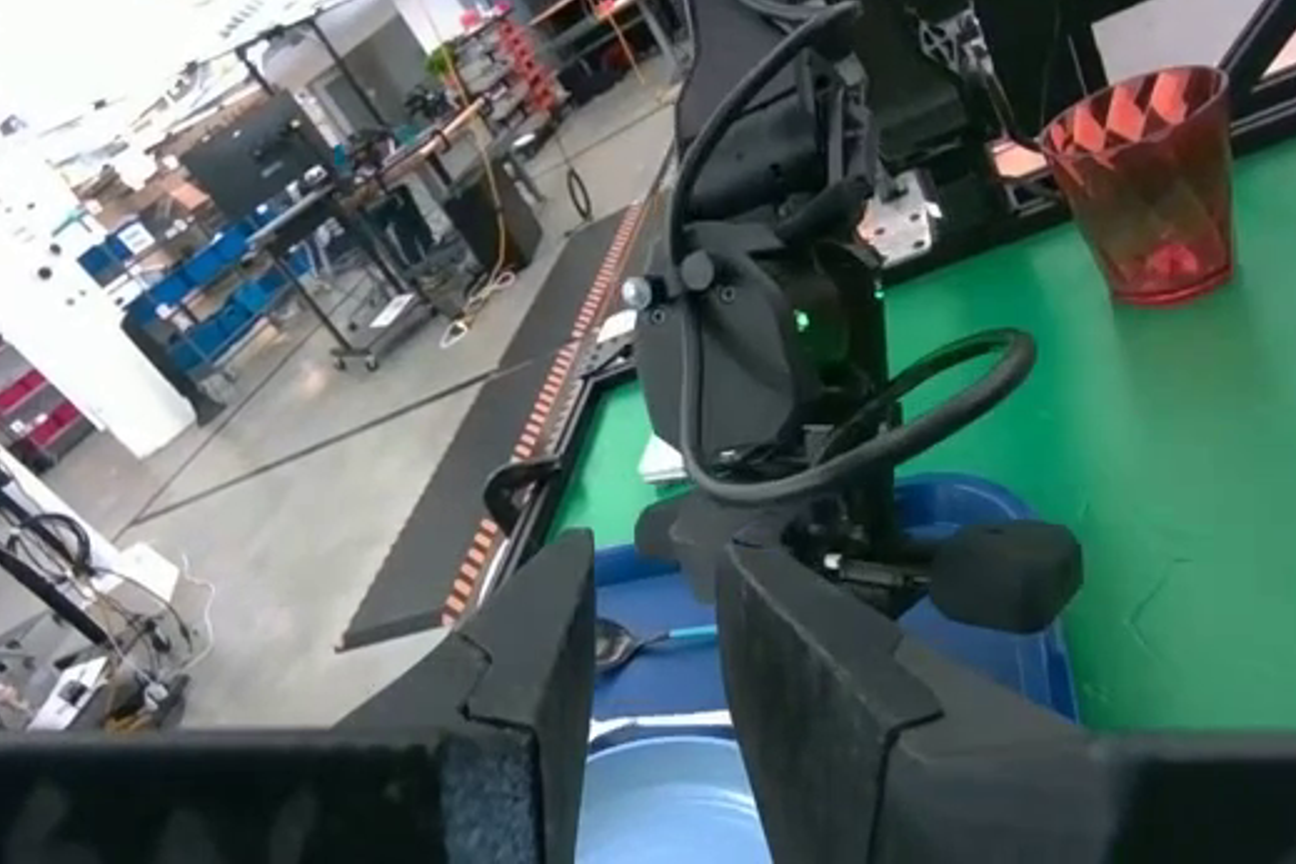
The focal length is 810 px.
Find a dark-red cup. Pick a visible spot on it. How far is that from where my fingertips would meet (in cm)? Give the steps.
Where the fingertips would meet: at (655, 564), depth: about 11.0 cm
Dark-red cup: at (1109, 176), depth: about 46.5 cm
Ahead = object depth - fingertip depth = 46.5 - 11.0 = 35.5 cm
Right of the fingertips: about 29.7 cm
Down from the fingertips: about -16.3 cm
Total distance = sqrt(ahead^2 + right^2 + down^2) = sqrt(35.5^2 + 29.7^2 + (-16.3)^2) = 49.1 cm
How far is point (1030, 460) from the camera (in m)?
0.465
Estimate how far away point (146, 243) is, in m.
5.134
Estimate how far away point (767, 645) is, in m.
0.084
